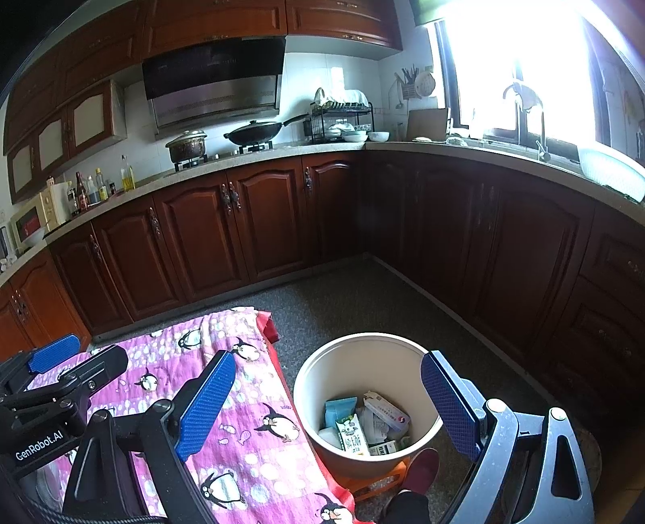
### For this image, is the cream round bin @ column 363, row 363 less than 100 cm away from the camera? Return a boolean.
true

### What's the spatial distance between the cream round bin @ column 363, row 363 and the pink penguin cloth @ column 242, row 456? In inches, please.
Straight line: 13.6 in.

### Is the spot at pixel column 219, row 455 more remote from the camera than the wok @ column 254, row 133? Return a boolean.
false

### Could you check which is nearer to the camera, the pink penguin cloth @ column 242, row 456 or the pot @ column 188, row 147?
The pink penguin cloth, by the look of it.

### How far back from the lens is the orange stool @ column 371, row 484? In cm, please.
Looks like 48.7 cm.

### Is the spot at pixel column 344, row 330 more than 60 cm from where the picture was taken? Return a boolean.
true

